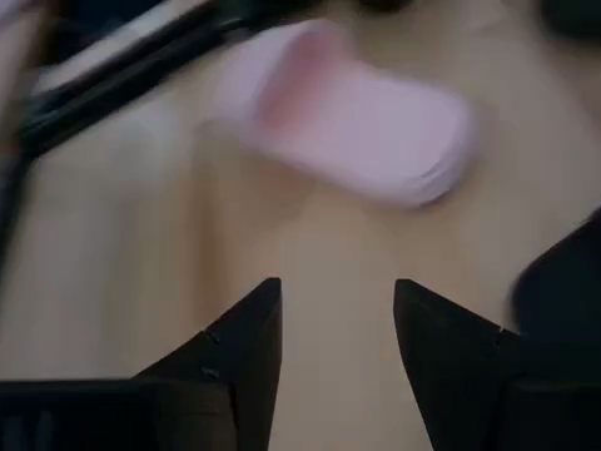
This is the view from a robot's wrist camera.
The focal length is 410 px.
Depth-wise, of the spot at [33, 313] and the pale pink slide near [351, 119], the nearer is the pale pink slide near [351, 119].
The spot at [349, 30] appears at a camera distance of 384 millimetres.
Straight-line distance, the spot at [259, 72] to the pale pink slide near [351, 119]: 73 millimetres.
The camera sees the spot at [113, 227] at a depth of 382 millimetres.
